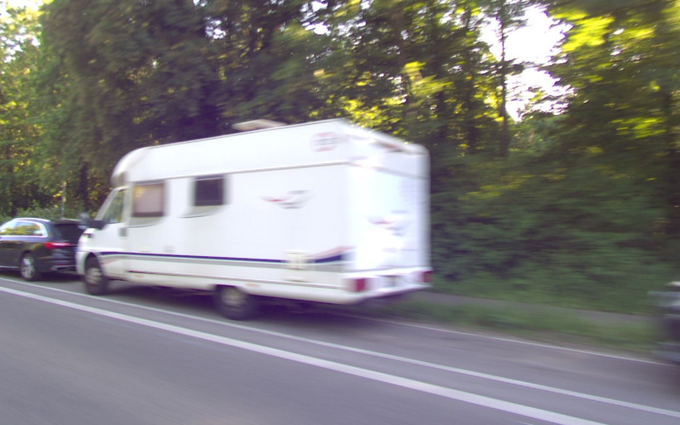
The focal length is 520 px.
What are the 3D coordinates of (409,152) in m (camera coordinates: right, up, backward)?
(1.00, 0.86, -7.86)

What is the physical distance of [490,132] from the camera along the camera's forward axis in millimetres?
14837

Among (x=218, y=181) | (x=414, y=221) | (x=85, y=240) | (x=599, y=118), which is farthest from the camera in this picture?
(x=599, y=118)

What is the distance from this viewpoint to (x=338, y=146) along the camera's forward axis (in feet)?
21.4

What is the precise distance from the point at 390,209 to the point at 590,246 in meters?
6.55

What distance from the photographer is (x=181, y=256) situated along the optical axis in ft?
26.1

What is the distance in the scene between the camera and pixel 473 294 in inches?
452

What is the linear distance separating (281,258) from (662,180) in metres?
11.7

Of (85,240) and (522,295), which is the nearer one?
(85,240)

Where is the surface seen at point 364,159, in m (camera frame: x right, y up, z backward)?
(0.29, 0.64, -6.64)

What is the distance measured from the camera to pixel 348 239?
6.42 meters

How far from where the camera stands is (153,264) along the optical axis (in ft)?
27.2

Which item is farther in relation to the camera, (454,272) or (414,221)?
(454,272)

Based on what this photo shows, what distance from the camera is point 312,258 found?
6703 millimetres

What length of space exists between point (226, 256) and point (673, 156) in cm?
1409

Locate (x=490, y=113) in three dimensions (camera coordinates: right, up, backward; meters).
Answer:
(4.03, 2.64, -14.93)

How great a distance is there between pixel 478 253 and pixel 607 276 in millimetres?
2512

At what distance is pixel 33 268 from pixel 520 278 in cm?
1064

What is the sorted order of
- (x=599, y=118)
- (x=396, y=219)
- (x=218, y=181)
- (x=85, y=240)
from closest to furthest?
(x=396, y=219) < (x=218, y=181) < (x=85, y=240) < (x=599, y=118)

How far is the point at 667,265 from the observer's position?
10689mm

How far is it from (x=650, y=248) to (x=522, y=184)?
2765 millimetres

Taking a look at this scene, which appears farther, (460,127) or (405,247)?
(460,127)

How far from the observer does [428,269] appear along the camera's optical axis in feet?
26.5
